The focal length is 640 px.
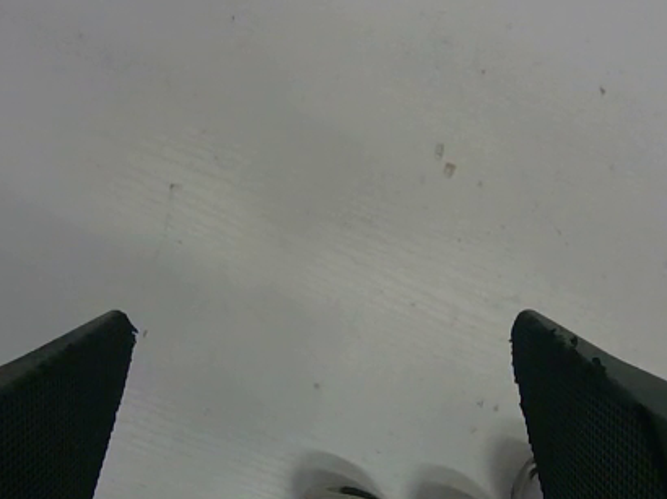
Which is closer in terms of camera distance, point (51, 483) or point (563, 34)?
point (51, 483)

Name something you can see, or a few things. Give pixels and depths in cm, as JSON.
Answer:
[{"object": "table", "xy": [308, 101], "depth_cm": 33.1}]

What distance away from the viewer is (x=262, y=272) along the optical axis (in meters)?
0.324

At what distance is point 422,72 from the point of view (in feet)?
1.106

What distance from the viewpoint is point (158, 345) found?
317mm

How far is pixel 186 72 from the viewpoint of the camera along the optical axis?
0.326 metres

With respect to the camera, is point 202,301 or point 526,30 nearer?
point 202,301

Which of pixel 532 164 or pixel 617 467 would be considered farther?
pixel 532 164

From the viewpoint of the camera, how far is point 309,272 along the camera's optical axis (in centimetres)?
32.6

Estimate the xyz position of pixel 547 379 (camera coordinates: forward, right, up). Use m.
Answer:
(0.121, 0.041, -0.025)

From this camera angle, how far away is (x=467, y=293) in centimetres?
33.2

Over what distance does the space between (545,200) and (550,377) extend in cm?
23.8

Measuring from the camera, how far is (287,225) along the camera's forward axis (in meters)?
0.326

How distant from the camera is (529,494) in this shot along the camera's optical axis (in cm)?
31.0

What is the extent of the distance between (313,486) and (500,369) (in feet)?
0.372

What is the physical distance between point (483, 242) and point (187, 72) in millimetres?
177

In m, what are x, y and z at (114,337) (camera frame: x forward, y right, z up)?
(0.145, -0.050, -0.020)

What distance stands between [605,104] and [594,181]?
1.71 inches
